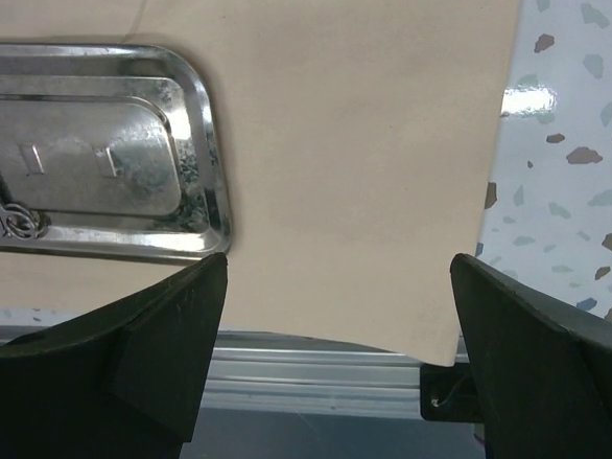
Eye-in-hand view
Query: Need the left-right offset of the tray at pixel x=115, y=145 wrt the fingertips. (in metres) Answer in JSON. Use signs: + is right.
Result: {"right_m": -0.159}
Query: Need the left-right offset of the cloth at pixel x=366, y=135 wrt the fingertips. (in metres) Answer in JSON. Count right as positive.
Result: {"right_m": 0.016}
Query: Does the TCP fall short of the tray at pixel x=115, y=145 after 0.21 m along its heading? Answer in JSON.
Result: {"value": false}
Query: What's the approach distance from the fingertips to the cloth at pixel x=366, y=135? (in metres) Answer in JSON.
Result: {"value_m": 0.126}
